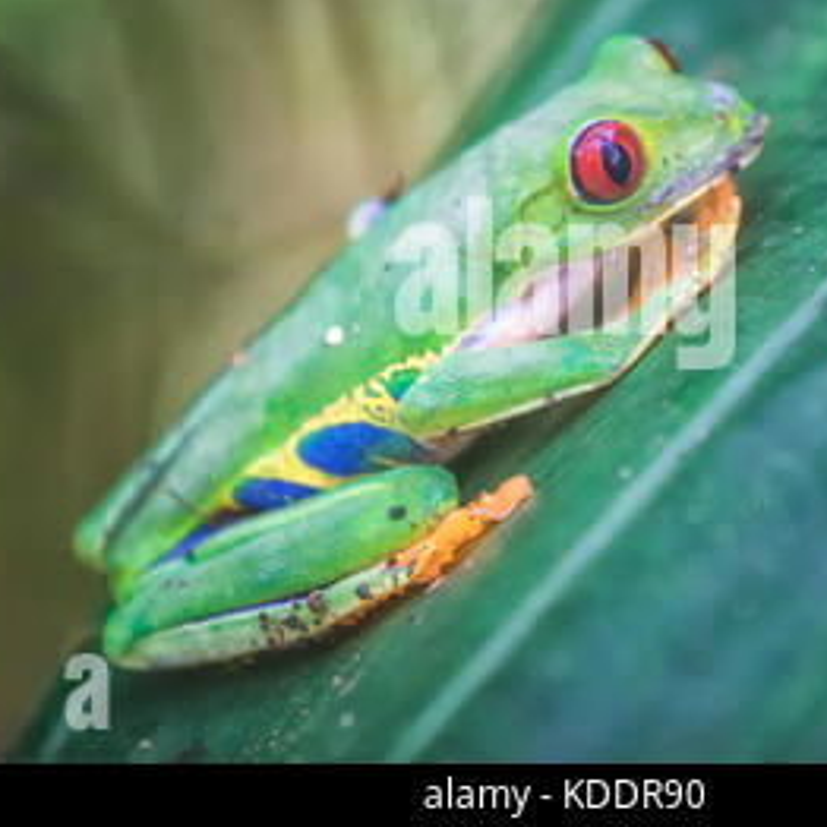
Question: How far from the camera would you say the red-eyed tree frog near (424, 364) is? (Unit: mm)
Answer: About 96 millimeters.

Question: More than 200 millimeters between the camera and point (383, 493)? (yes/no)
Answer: No.

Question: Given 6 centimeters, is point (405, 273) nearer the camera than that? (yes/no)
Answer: No.

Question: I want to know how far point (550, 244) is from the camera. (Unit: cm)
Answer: About 9.8 centimeters.

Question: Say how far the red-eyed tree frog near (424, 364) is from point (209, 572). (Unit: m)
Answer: About 0.017 meters.

